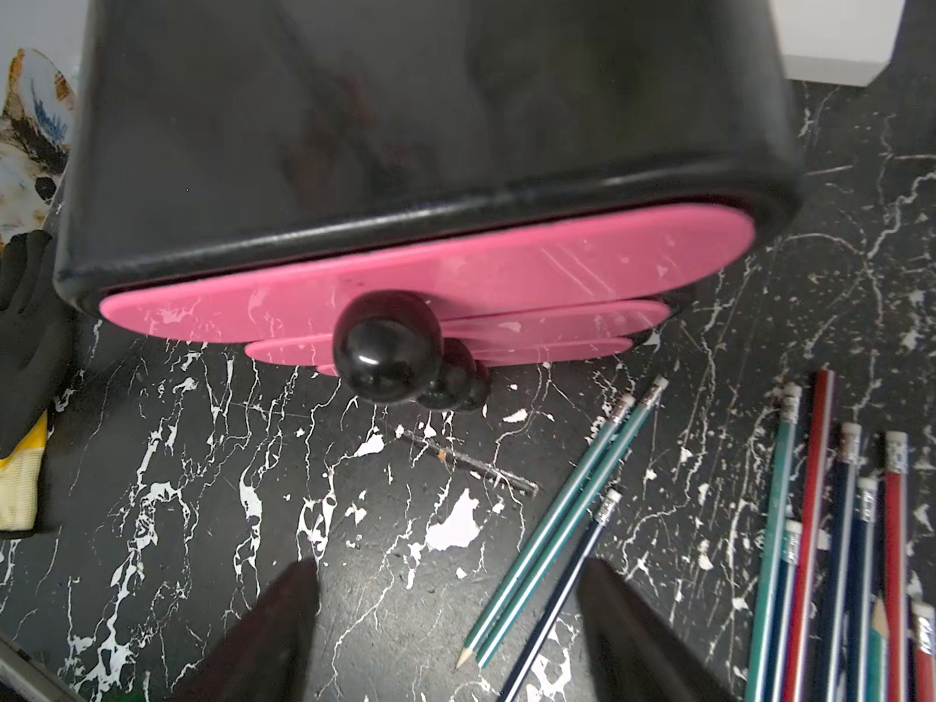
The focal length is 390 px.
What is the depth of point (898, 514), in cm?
19.3
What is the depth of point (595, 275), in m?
0.097
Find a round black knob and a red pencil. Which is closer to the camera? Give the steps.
Round black knob: at (386, 330), depth: about 9.7 cm
Red pencil: at (826, 378), depth: about 20.7 cm
Depths: 9.7 < 20.7
Closer: round black knob
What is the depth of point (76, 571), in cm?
30.8
